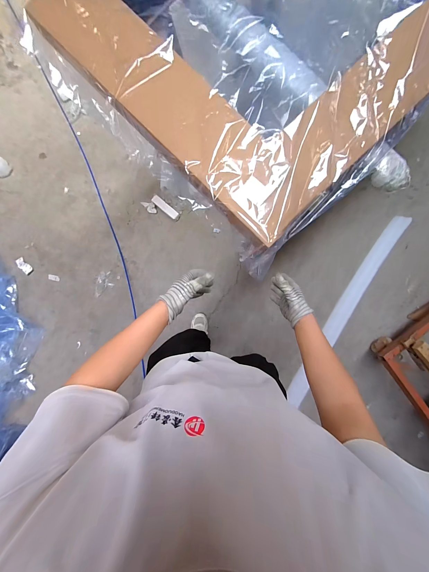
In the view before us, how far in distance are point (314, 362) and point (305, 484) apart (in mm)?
266

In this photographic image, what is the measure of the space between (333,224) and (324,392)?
1.33 metres

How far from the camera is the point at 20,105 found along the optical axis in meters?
1.48

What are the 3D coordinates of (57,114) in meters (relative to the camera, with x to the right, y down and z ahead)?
(-1.015, -1.103, 1.482)

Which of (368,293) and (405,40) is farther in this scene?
(368,293)

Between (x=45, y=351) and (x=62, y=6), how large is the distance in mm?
1472

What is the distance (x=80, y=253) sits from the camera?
1.44 m

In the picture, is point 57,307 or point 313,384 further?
point 57,307

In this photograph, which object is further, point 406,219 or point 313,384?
point 406,219

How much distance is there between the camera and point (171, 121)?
0.54 m

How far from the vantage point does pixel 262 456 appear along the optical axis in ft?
0.77

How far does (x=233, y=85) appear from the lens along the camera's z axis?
2.150 ft

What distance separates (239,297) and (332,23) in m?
1.16

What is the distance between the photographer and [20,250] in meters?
1.42

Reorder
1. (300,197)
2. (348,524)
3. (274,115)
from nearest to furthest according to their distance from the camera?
(348,524) → (300,197) → (274,115)

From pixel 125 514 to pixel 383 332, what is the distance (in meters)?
1.66

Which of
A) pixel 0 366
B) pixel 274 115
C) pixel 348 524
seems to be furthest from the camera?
pixel 0 366

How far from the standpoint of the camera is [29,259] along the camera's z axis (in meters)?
1.42

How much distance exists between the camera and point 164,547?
0.15 meters

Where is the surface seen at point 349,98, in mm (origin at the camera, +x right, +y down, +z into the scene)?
(308, -428, 526)

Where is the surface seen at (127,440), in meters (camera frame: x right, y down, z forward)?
(-0.085, 0.151, 0.225)

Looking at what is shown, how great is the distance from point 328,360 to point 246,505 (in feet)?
1.06

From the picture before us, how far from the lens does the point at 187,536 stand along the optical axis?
0.16 metres
